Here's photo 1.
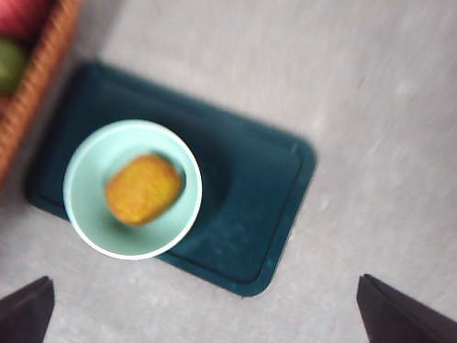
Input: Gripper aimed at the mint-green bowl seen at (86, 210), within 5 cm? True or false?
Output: False.
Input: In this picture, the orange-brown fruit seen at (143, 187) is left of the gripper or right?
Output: Left.
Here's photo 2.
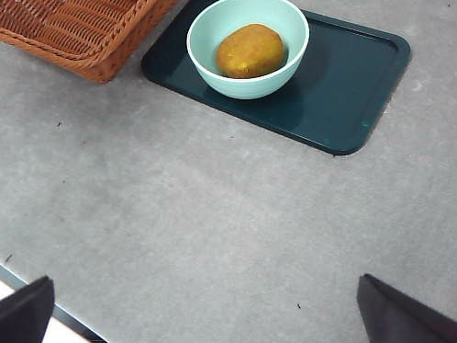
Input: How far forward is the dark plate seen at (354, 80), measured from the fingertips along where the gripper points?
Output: 34.2 cm.
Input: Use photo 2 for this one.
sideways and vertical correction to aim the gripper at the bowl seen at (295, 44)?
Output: Right: 9.1 cm / up: 5.6 cm.
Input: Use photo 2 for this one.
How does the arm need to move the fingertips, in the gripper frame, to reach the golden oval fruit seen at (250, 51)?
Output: Right: 4.5 cm / up: 5.0 cm / forward: 33.3 cm.
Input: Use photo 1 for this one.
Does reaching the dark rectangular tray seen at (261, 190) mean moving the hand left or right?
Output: Right.
